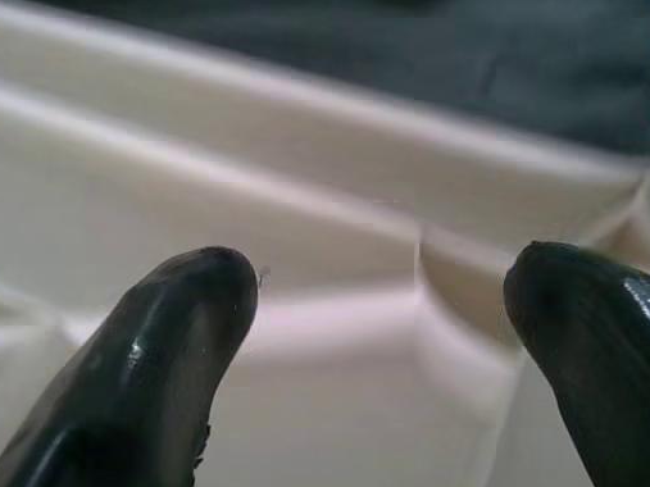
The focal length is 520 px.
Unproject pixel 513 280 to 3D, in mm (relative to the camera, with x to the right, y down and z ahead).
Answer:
(35, 7, 95)

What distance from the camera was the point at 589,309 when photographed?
2.85 inches

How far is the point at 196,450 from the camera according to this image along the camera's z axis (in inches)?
2.91

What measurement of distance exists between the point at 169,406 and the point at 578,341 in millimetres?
58

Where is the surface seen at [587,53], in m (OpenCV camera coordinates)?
(0.166, -0.120, 0.319)

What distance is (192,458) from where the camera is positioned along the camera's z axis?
71 millimetres

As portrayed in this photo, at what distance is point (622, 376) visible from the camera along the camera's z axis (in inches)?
2.57

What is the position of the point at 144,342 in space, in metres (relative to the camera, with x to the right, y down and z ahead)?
(-0.022, 0.012, 0.064)

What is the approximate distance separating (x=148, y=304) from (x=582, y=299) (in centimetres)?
6.2

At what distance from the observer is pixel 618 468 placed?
68 millimetres

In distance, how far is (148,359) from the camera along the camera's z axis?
0.062 metres

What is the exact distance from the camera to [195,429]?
71 mm

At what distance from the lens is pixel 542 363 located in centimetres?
8.7

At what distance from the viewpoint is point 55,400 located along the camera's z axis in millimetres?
58
